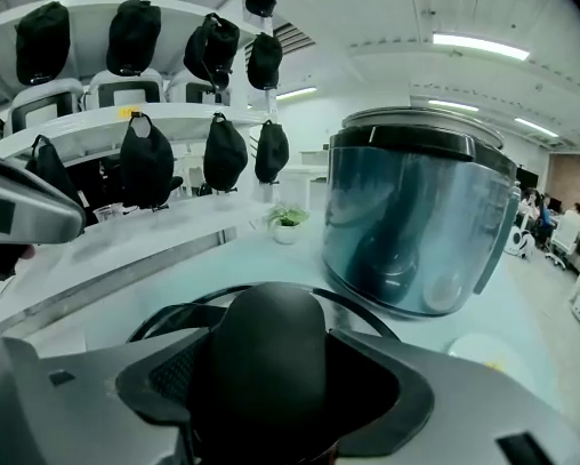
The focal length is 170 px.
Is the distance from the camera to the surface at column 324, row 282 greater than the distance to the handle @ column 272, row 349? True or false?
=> true
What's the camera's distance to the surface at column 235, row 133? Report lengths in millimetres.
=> Close to 499 millimetres.
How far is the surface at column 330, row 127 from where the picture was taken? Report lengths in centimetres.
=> Approximately 398.7 centimetres.
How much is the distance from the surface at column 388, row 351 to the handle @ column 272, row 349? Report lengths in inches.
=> Roughly 2.3 inches in a straight line.
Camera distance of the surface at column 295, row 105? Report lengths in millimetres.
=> About 4213 millimetres.
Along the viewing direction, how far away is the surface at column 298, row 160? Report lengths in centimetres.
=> It's about 466.2 centimetres away.
